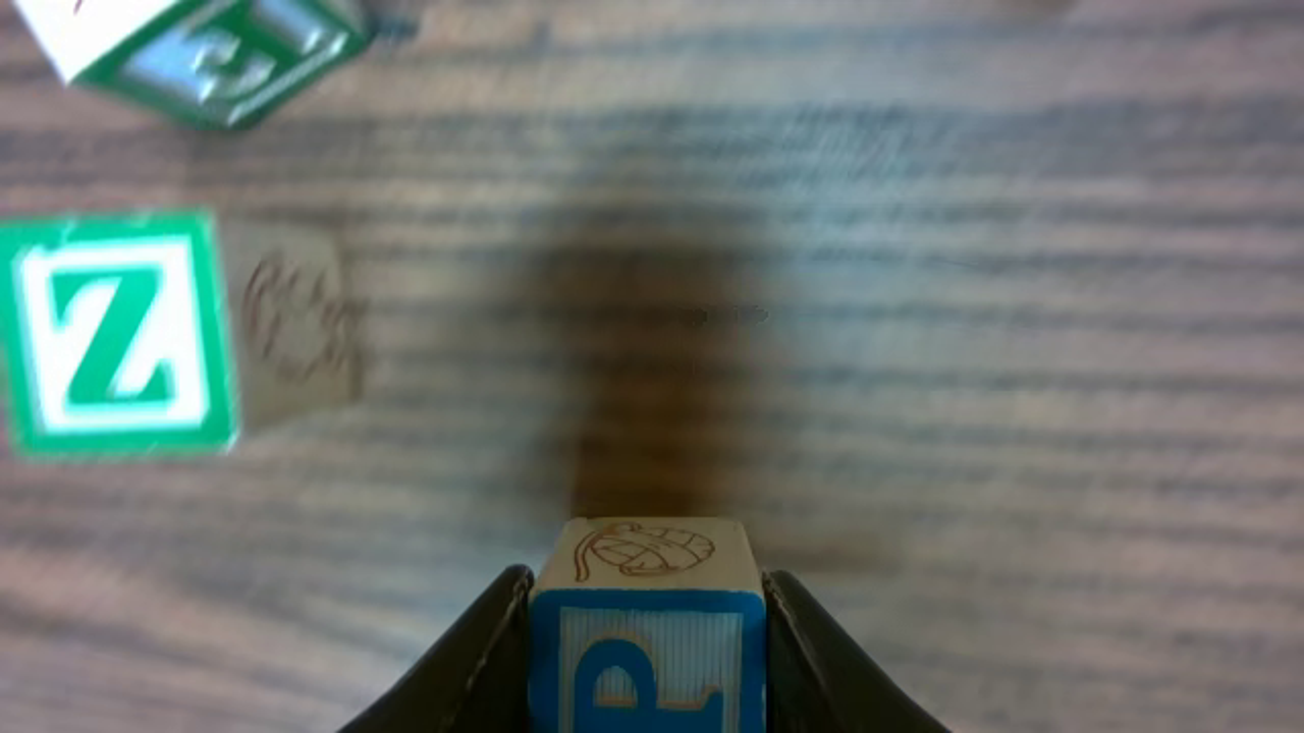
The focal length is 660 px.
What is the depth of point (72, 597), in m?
0.120
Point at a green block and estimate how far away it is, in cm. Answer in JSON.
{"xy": [206, 60], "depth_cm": 8.8}
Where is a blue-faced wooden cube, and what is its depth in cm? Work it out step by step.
Location: (648, 597)
Edges: (532, 625), (765, 625)
Size in pixels = 765 - 532 = 233 px
Actual size: about 2.8 cm
Distance from the camera = focal length * actual size / size in pixels = 660 * 2.8 / 233 = 7.9 cm
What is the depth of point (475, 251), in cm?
10.8
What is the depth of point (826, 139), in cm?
10.3
